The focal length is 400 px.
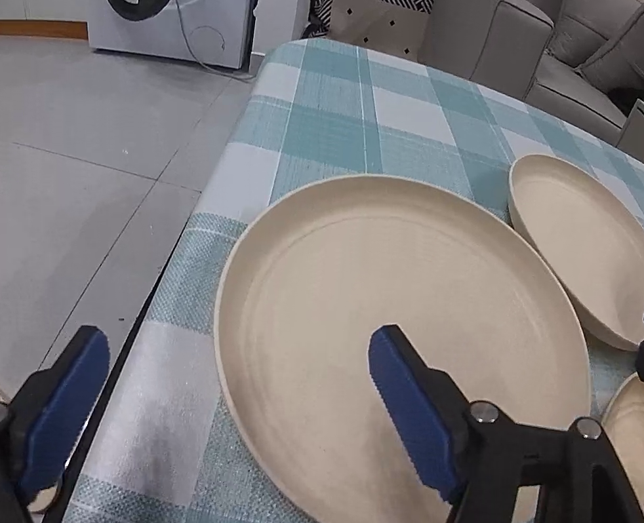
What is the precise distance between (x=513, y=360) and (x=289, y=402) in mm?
127

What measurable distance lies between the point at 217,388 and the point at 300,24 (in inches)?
56.25

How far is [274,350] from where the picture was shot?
17.3 cm

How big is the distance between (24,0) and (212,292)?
184.2 centimetres

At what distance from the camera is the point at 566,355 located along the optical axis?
19.1 centimetres

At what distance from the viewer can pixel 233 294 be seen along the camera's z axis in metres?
0.169

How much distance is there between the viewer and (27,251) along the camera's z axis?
25.78 inches

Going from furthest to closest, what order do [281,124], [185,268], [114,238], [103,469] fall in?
[114,238] > [281,124] > [185,268] > [103,469]

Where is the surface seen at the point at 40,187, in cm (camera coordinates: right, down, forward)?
(-65.0, -16.4, 76.0)

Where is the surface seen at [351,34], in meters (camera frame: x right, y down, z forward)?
(0.170, -1.001, 1.597)

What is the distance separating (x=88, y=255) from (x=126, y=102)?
1.937 ft

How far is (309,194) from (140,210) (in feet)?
2.342

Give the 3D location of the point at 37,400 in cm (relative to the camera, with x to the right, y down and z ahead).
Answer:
(-5.8, 3.2, 6.6)

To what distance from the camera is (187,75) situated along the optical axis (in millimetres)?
1203

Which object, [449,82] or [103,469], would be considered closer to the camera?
[103,469]

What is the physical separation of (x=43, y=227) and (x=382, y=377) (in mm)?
847

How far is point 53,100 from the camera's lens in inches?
38.24

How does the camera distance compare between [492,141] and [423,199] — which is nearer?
[423,199]

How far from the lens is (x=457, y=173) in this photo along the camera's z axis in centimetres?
31.0

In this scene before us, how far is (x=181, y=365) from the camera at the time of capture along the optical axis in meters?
0.159

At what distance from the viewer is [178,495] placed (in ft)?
0.414

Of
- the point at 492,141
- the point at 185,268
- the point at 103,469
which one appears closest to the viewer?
the point at 103,469

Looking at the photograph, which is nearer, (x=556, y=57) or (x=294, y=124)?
(x=294, y=124)
